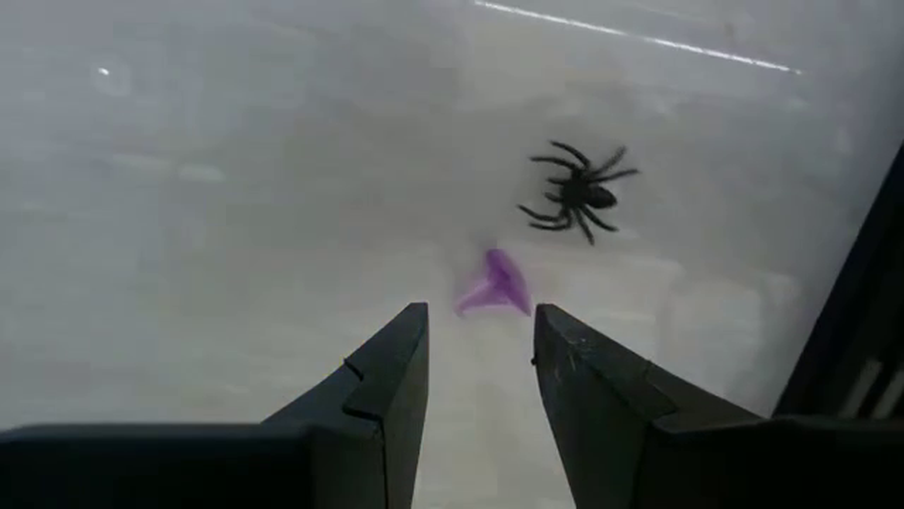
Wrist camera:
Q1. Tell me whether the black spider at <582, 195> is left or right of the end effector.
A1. right

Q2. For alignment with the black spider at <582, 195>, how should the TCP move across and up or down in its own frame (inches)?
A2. 1.1 to the right; 1.0 up

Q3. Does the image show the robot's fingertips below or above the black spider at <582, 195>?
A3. below

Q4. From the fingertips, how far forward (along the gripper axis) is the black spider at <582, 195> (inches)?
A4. 1.3

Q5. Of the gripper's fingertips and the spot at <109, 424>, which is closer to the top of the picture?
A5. the gripper's fingertips

